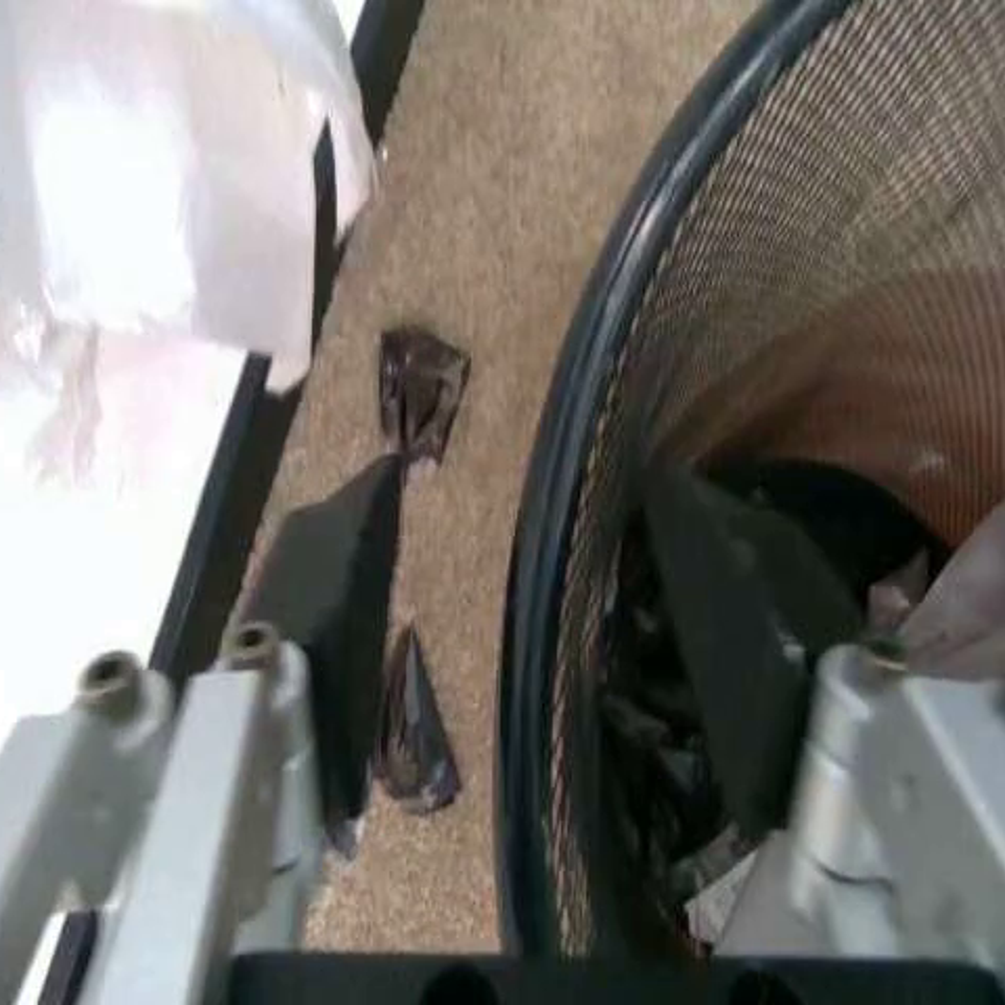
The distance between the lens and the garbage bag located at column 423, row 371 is 15.0 inches.
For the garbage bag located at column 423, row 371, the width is 1.8 inches.
